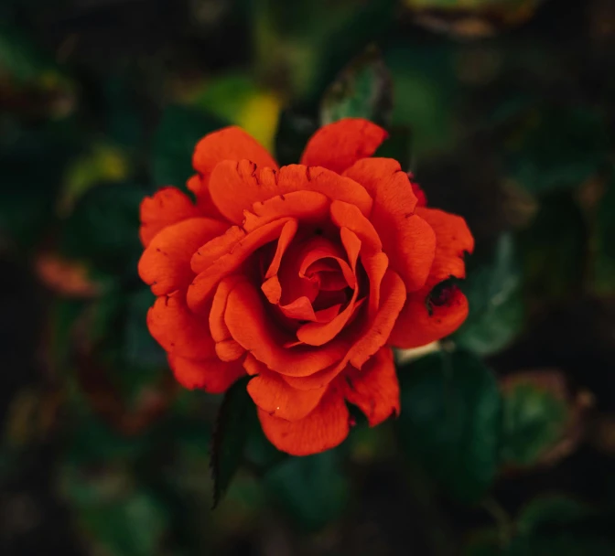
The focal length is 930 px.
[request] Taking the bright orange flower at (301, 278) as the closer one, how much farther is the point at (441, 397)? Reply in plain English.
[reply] Something like 2.9 inches.
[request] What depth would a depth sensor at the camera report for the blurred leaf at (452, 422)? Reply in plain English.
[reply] About 11.2 inches.
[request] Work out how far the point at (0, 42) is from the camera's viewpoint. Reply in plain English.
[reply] Roughly 14.6 inches.
